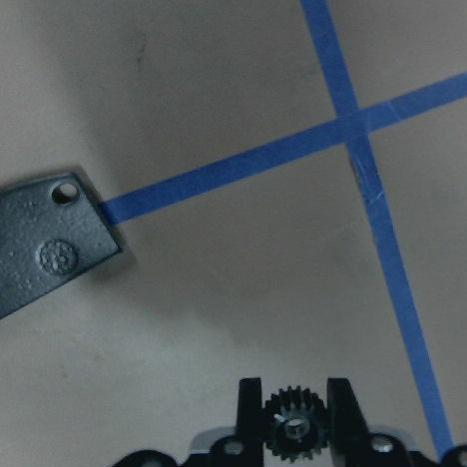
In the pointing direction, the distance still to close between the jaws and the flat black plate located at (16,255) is 0.9 cm.
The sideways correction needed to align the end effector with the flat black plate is 9.8 cm left.
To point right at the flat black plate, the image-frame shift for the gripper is up.
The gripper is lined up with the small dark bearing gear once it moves 0.0 cm right and 0.9 cm down.
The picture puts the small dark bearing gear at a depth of 15.6 cm.
